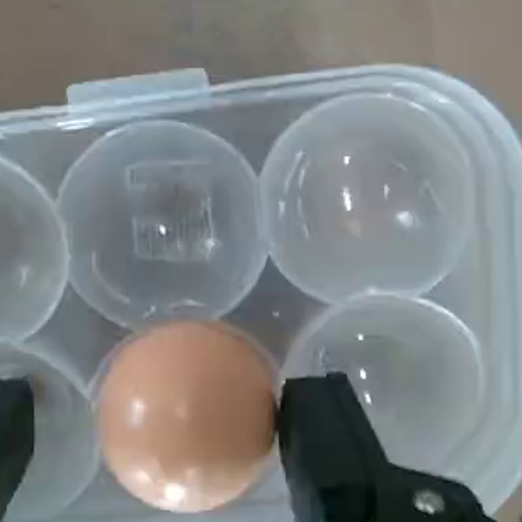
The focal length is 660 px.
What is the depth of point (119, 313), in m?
0.161
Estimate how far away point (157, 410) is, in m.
0.128
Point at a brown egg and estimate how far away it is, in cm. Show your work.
Position in the image: (187, 405)
Opposite edges: (186, 322), (186, 510)
Span in pixels = 510 - 322 = 188 px
Actual span: about 3.8 cm
Depth = focal length * actual span / span in pixels = 660 * 3.8 / 188 = 13.3 cm
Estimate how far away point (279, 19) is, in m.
0.173
